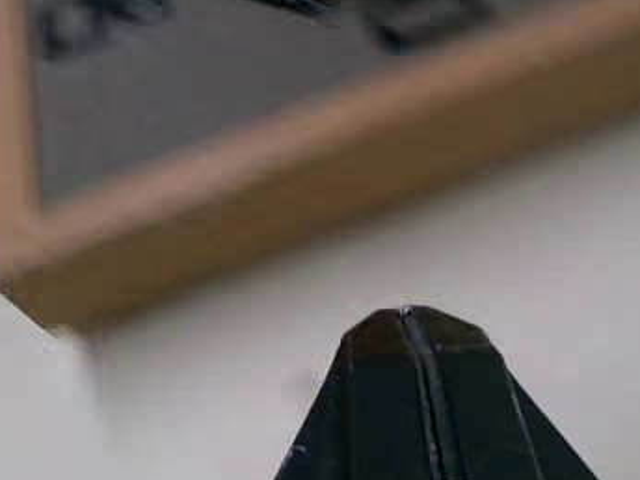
1. Estimate how far from the lens pixel (443, 101) is.
[a] 2.0 cm
[b] 6.8 cm
[c] 3.7 cm
[d] 12.5 cm
d
2. Who's closer to the camera, pixel (540, 458) or pixel (562, 36)?
[a] pixel (562, 36)
[b] pixel (540, 458)
b
3. What's the distance from my viewpoint to pixel (590, 45)?
[a] 43.5 cm
[b] 23.3 cm
[c] 12.4 cm
c
4. Please estimate how far pixel (540, 458) lies from pixel (514, 92).
[a] 12.6 cm
[b] 7.7 cm
[c] 34.3 cm
[d] 20.8 cm
b
5. In terms of depth, which comes first from the camera: pixel (514, 92) or pixel (237, 45)?
[a] pixel (237, 45)
[b] pixel (514, 92)
b
6. pixel (384, 430) further than 10 cm from cam
[a] Yes
[b] No
b
